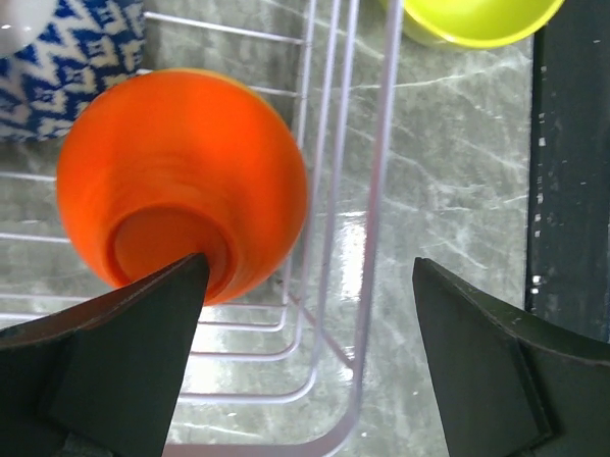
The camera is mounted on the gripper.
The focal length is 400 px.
For someone behind the camera facing the same way, is the patterned bowl @ (71, 24) on their right-hand side?
no
Which half of a non-mirrored copy of this photo contains the part of the patterned bowl @ (71, 24), right or left?
left
